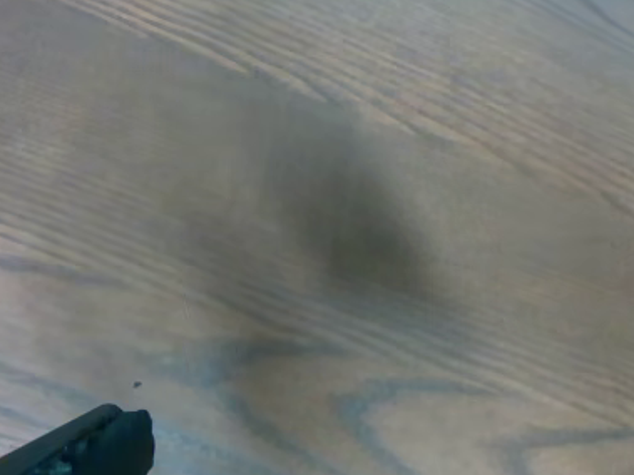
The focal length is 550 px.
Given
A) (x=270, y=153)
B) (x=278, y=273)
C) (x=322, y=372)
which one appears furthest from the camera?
(x=270, y=153)

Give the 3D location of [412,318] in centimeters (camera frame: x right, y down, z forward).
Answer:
(6.6, 5.6, 36.8)

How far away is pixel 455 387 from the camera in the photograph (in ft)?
1.156

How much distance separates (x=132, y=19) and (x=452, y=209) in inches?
11.05

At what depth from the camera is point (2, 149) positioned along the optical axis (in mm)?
379

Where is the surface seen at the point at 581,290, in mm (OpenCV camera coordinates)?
(204, 41, 394)

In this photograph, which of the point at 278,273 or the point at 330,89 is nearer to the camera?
the point at 278,273

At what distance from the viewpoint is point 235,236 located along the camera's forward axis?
37.6cm

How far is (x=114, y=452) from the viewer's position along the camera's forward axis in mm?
96

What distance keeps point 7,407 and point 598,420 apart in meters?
0.367

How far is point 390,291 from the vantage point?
0.374 metres

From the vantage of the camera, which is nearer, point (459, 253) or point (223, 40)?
point (459, 253)

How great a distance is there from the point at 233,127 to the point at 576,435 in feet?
1.069

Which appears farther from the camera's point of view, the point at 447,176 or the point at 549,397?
the point at 447,176

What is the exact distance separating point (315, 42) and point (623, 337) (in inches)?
13.31

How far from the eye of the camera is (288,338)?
0.352m

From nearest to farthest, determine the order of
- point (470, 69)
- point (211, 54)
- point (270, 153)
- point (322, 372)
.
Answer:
1. point (322, 372)
2. point (270, 153)
3. point (211, 54)
4. point (470, 69)

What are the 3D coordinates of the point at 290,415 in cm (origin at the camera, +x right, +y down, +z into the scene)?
(-1.5, 10.8, 33.4)

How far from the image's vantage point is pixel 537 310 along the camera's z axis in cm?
38.3

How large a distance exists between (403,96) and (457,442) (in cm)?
27.0

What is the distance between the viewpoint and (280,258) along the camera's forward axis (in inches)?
14.72

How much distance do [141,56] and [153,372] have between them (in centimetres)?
23.2

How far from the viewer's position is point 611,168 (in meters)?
0.447
